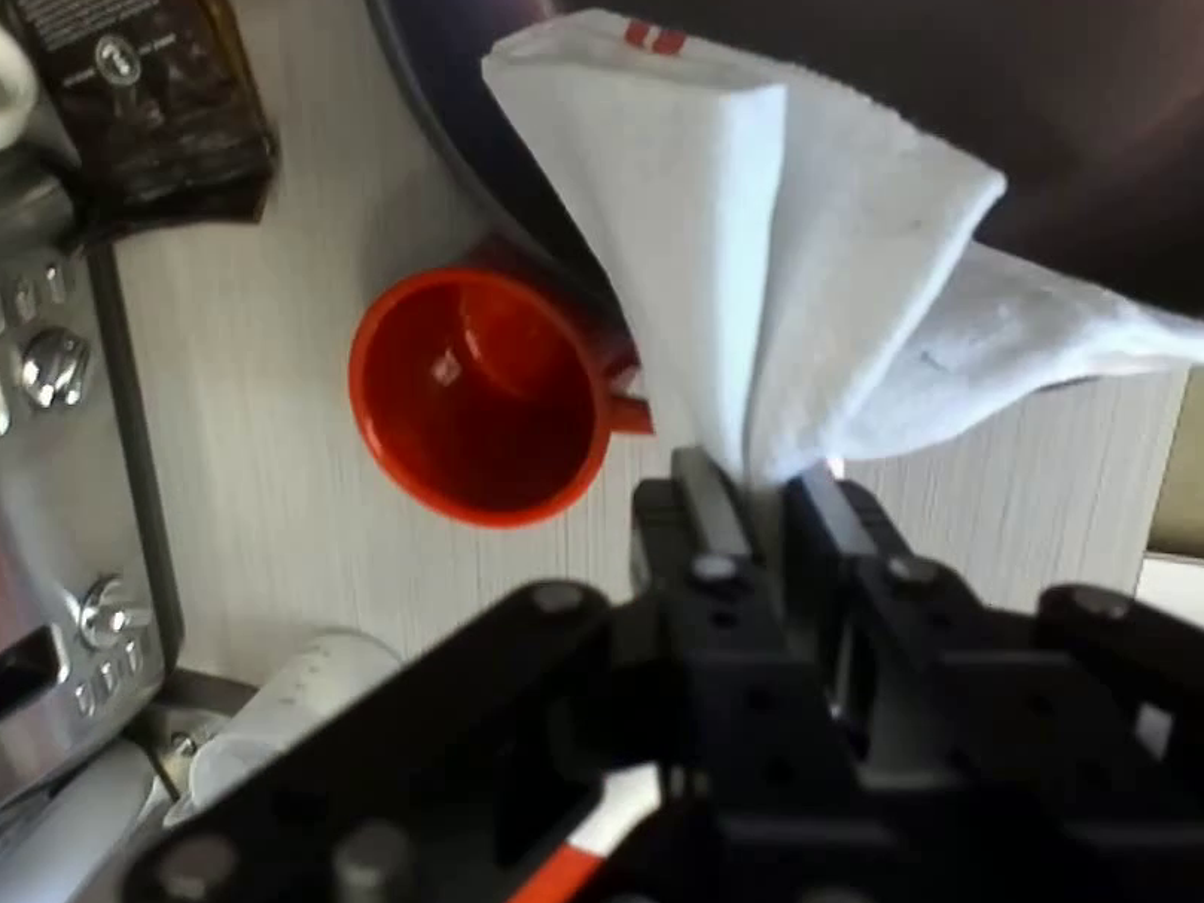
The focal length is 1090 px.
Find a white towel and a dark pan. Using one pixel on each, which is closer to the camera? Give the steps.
White towel: at (841, 329), depth ≈ 15.4 cm
Dark pan: at (1185, 31), depth ≈ 31.0 cm
Compare the depths: 15.4 < 31.0
Closer to the camera: white towel
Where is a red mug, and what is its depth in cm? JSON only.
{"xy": [490, 363], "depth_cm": 43.2}
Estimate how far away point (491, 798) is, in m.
0.109
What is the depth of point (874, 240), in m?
0.152
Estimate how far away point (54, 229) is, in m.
0.426
